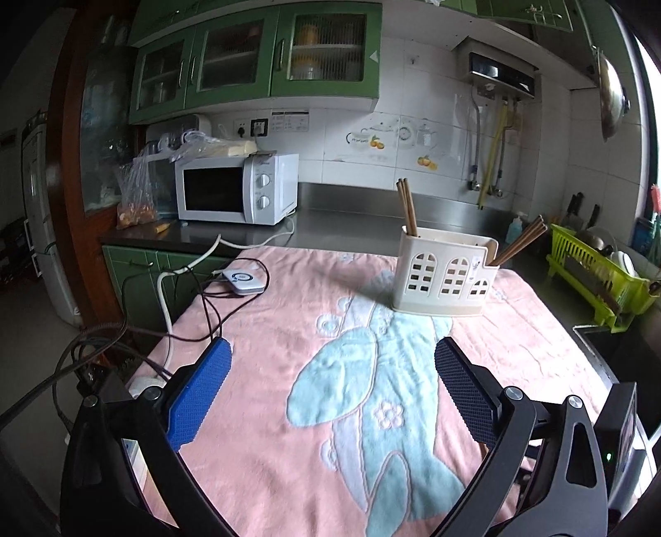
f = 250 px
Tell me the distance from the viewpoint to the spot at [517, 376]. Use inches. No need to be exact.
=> 12 in
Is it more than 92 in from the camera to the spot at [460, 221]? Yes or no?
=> no
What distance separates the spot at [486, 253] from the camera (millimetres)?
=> 382 mm
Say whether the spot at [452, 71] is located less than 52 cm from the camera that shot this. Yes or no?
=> no
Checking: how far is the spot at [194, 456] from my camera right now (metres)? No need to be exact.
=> 0.18 m
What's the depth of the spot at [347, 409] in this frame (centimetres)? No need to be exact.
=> 26 cm
